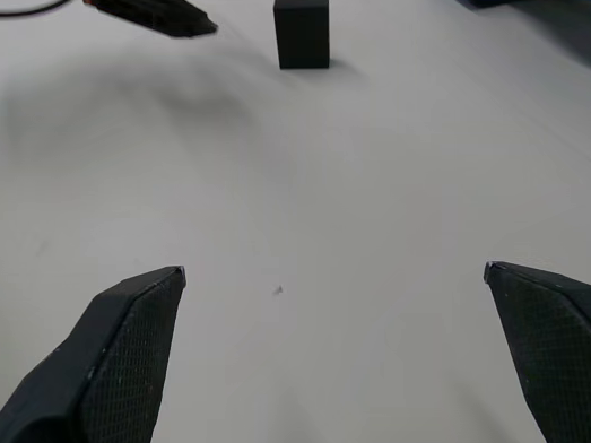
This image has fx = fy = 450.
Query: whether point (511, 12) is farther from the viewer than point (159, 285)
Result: yes
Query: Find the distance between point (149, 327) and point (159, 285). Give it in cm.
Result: 1.0 cm
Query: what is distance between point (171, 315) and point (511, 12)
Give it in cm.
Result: 46.9 cm
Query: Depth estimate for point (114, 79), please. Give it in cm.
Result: 39.3 cm
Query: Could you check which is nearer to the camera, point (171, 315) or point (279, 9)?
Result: point (171, 315)
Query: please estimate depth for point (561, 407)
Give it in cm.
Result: 7.4 cm
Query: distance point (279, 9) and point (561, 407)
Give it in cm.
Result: 33.2 cm
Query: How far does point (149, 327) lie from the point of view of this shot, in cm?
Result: 7.9 cm
